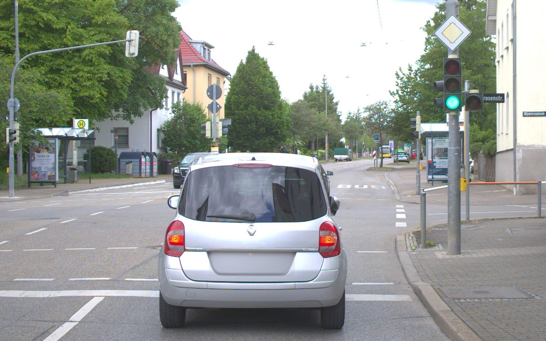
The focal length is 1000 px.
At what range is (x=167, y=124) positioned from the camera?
74574 millimetres

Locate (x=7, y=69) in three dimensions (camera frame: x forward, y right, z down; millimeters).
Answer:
(45592, -12032, -4564)

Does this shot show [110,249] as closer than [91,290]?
No

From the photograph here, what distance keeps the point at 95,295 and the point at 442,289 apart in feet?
12.7

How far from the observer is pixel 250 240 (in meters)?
8.21

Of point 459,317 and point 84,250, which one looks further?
point 84,250

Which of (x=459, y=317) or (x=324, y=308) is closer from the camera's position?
(x=324, y=308)

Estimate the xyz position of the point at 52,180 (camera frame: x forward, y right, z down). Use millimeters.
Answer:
(47121, -10318, 481)

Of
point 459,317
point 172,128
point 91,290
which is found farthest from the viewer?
point 172,128

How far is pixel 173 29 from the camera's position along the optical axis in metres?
62.9

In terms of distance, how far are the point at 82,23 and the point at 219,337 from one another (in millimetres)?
49392

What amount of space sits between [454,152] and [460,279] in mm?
35948

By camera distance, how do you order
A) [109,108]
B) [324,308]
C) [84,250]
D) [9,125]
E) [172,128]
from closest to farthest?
1. [324,308]
2. [84,250]
3. [9,125]
4. [109,108]
5. [172,128]

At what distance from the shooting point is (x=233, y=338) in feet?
28.4

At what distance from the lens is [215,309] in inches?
323

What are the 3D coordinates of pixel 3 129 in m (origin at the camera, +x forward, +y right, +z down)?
(42.25, -11.35, -1.72)

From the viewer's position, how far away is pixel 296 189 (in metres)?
8.28

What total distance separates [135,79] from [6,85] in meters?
16.1

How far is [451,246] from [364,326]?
756 cm

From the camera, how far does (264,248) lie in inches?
328

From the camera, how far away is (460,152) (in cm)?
4782

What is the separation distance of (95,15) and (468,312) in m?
50.7

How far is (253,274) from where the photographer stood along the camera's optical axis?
835 centimetres
